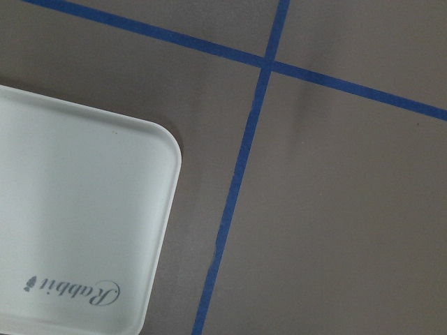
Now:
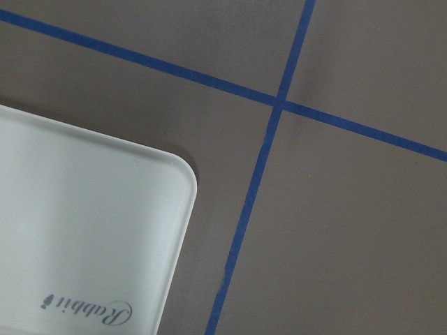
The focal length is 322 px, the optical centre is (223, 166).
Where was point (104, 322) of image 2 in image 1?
[91, 303]
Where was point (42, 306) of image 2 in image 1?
[25, 289]
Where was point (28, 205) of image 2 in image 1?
[2, 183]
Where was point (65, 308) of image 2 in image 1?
[49, 289]
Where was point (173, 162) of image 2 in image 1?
[154, 131]
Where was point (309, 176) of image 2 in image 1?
[302, 143]
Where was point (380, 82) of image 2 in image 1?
[377, 37]
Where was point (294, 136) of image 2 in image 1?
[285, 100]
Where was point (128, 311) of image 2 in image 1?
[115, 291]
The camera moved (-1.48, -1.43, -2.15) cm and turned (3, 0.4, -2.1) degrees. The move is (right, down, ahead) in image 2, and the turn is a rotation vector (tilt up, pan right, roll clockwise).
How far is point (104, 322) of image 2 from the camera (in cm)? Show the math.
In image 1: (91, 303)
Lens distortion: small
Without the rotation = (91, 303) rotated by (-3, -0.4, 2.1) degrees = (80, 319)
Disparity in x = 80 - 104 = -24 px
Pixels from centre = 80 - 223 = -143 px
Depth = (focal length * move right - pixels from centre * move ahead) / disparity = (322 * (-1.48) - (-143) * (-2.15)) / (-24) = (-476.56 - 307.45) / (-24) = -784.01 / (-24) = 32.7 cm
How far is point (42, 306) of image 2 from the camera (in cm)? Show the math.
In image 1: (25, 289)
Lens distortion: small
Without the rotation = (25, 289) rotated by (-3, -0.4, 2.1) degrees = (13, 302)
Disparity in x = 13 - 42 = -29 px
Pixels from centre = 13 - 223 = -210 px
Depth = (focal length * move right - pixels from centre * move ahead) / disparity = (322 * (-1.48) - (-210) * (-2.15)) / (-29) = (-476.56 - 451.5) / (-29) = -928.06 / (-29) = 32.0 cm
